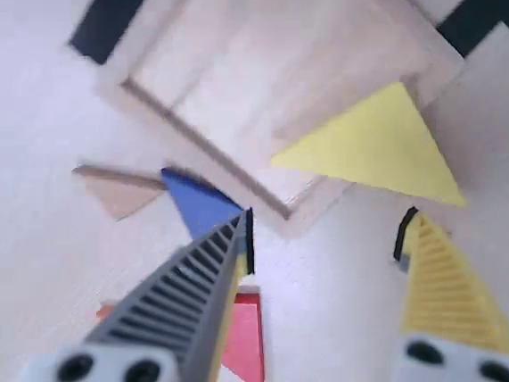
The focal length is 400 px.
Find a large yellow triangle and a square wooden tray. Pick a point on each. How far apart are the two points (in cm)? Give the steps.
Large yellow triangle: at (374, 145), depth ≈ 18.8 cm
Square wooden tray: at (267, 52), depth ≈ 18.2 cm
Offset across the image ≈ 6.5 cm
Depth offset = 18.8 − 18.2 = 0.6 cm
Distance = √(offset across the image² + depth offset²) = √(6.5² + 0.6²) = 6.5 cm
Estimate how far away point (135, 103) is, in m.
0.190
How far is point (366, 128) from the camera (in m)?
0.186
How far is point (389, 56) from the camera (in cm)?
18.1
